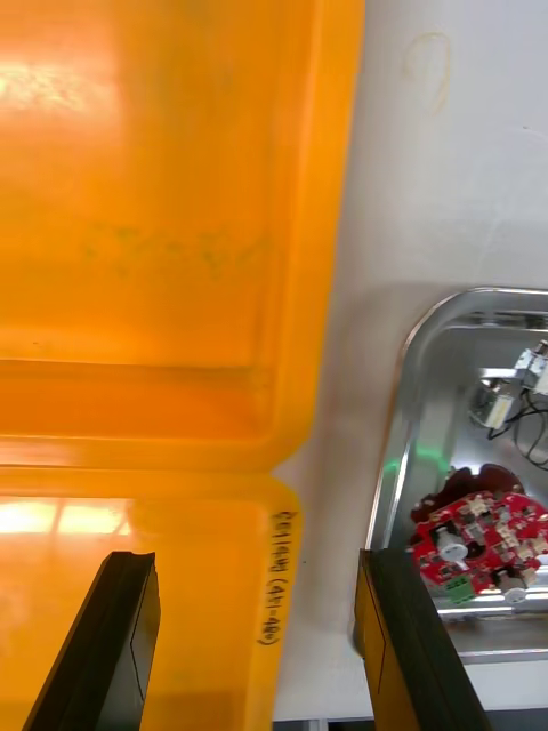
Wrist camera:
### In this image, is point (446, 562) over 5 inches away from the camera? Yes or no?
yes

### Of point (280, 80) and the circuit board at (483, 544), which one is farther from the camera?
the circuit board at (483, 544)

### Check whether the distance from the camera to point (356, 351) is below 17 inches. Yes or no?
yes

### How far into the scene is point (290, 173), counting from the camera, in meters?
around 0.169 meters

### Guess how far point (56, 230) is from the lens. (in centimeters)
around 21.1 centimeters

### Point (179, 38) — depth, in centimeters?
around 18.8 centimeters

